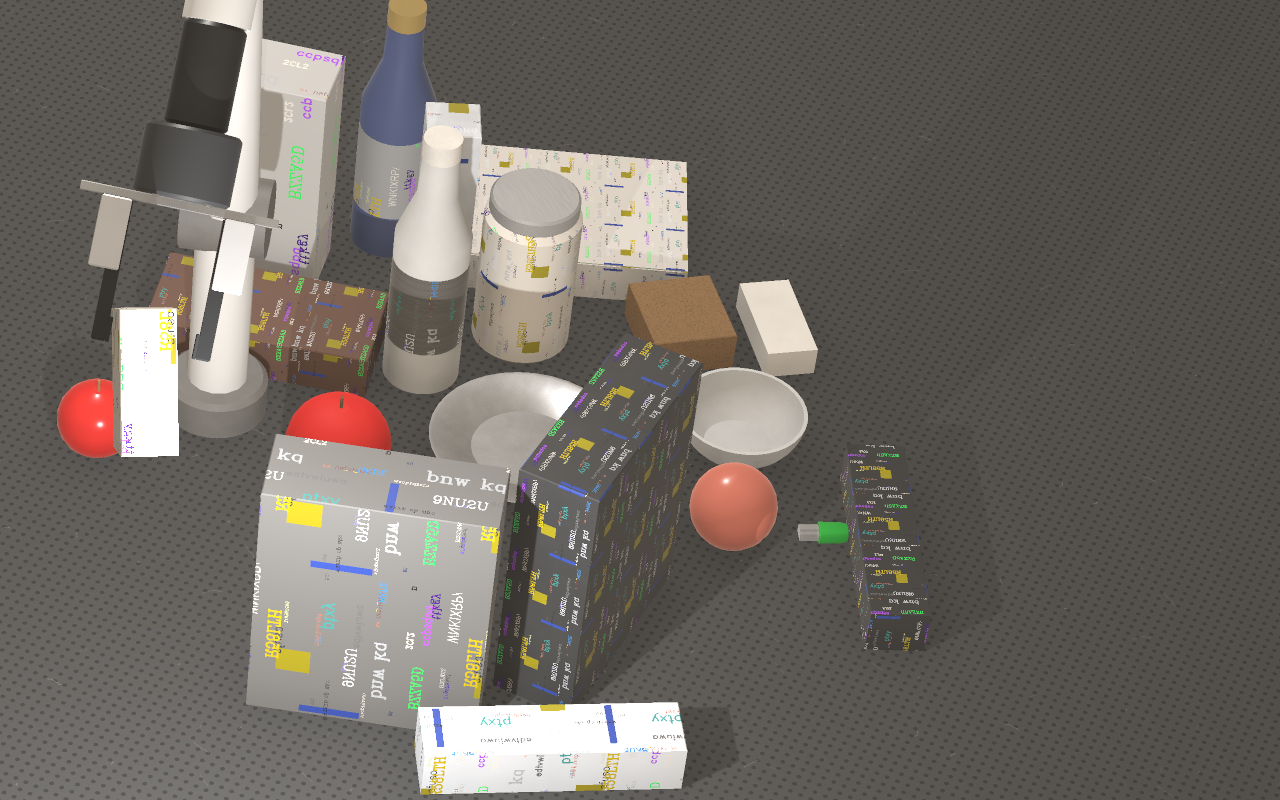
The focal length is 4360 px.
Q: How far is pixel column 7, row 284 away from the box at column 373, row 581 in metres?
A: Best guess: 0.56 m.
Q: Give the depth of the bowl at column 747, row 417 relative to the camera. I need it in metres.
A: Depth: 3.42 m.
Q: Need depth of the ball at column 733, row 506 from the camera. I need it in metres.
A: Approximately 3.26 m.
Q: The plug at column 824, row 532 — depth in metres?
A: It's 3.32 m away.
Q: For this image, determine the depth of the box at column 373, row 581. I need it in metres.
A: That's 3.04 m.
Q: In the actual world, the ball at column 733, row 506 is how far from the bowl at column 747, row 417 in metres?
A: About 0.17 m.
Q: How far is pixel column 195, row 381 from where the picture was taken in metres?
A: It's about 3.33 m away.
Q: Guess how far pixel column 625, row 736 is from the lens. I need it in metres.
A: Depth: 3.09 m.
